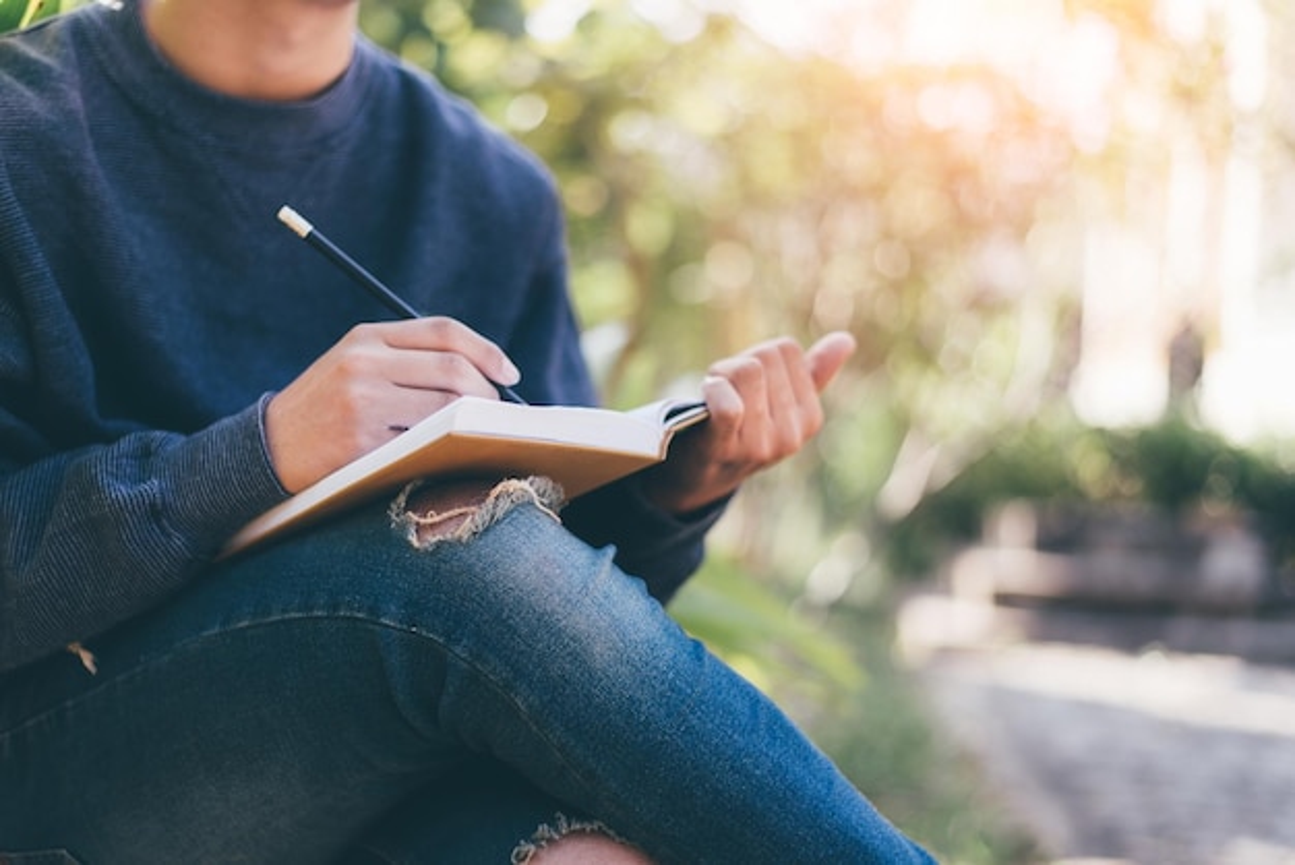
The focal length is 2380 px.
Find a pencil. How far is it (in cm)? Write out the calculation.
Pixel: (365, 278)
Opposite edges: (280, 210), (524, 404)
Span in pixels = √((524 - 280)² + (404 - 210)²) = 312 px
Actual span ≈ 15.0 cm
Depth = focal length × actual span / span in pixels = 2380 × 15.0 / 312 = 114.4 cm
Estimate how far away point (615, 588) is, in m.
1.052
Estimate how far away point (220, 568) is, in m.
1.109
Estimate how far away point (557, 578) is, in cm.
103.4
